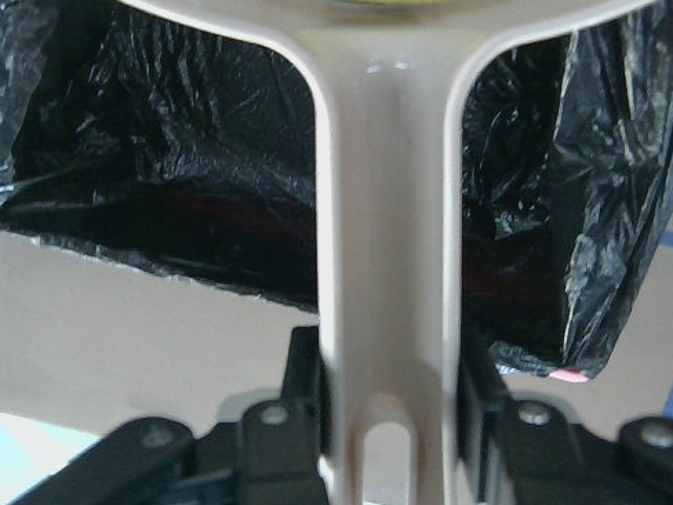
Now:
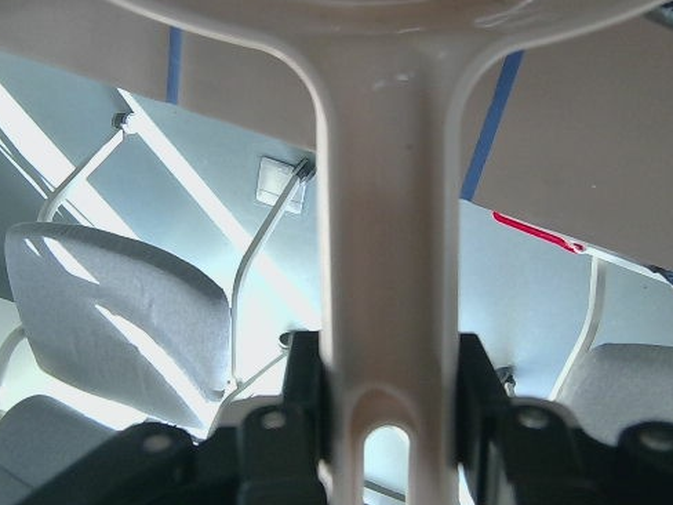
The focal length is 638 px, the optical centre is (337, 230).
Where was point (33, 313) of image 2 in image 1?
out of view
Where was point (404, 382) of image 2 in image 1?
moved
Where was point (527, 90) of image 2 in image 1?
hidden
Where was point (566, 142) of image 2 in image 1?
hidden
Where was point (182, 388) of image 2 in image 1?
out of view
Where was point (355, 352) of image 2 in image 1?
moved
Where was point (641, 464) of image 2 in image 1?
on the gripper
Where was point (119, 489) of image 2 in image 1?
on the gripper
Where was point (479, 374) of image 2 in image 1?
on the gripper
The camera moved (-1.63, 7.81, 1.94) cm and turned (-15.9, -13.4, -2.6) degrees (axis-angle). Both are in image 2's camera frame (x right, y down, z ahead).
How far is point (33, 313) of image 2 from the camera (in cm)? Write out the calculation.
Match in image 1: out of view, so can't triangulate
Depth ≈ 114.5 cm
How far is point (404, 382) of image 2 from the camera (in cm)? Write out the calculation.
Match in image 1: it moved, so can't triangulate
Depth ≈ 13.6 cm
